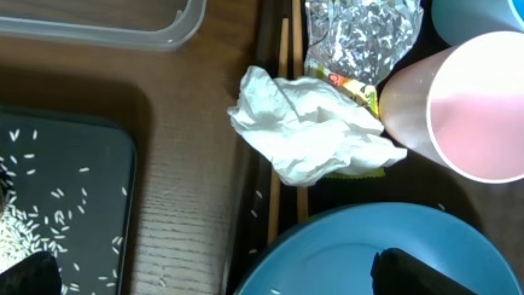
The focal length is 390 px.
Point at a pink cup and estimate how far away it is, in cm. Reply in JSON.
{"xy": [476, 106], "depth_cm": 24.3}
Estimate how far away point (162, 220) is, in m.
0.28
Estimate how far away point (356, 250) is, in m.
0.28
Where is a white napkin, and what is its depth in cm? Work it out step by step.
Position in the image: (309, 129)
Endpoints: (250, 67), (352, 174)
Apparent size = √((352 − 250)² + (174 − 67)²) = 148 px
Physical size ≈ 9.7 cm
Depth = focal length × physical size / apparent size = 390 × 9.7 / 148 = 25.6 cm
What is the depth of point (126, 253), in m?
0.28
